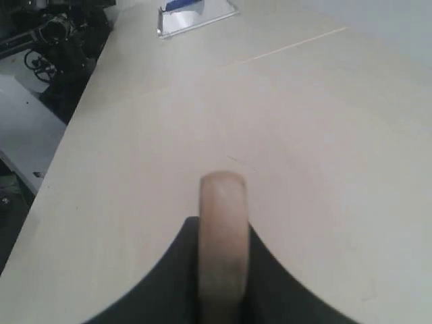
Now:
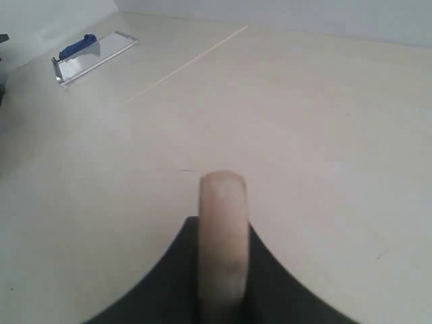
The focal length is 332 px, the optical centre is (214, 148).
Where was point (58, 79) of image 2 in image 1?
[158, 31]
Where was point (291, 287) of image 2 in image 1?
on the gripper
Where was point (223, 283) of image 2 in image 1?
moved
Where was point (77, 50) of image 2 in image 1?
[182, 6]
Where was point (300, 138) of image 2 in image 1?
[347, 162]
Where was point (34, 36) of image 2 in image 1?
out of view
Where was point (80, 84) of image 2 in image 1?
[176, 41]
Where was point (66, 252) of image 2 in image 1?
[124, 191]
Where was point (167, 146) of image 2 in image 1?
[228, 129]
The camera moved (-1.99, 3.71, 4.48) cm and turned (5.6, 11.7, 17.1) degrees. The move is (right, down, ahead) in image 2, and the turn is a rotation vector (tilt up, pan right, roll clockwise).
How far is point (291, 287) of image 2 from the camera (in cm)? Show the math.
In image 1: it moves with the camera, so can't triangulate
Depth by eye ≈ 7.5 cm
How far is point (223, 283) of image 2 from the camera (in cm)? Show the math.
In image 1: it moved, so can't triangulate
Depth by eye ≈ 8.1 cm
